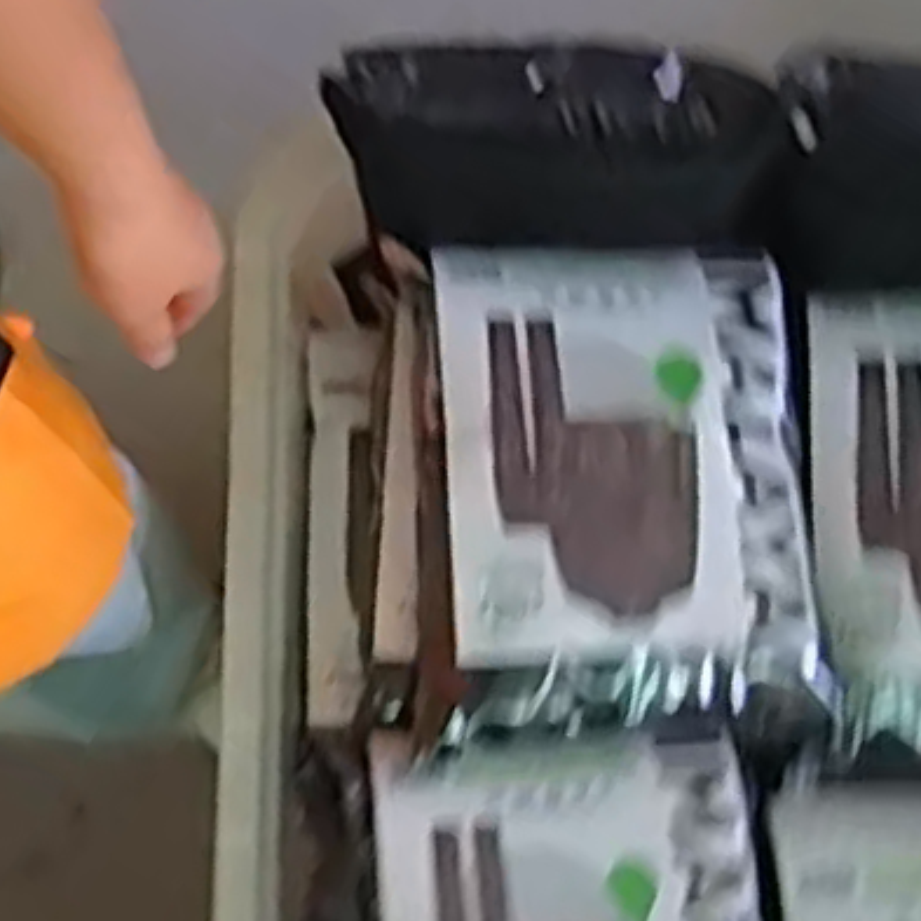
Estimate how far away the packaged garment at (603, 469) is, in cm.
80.0
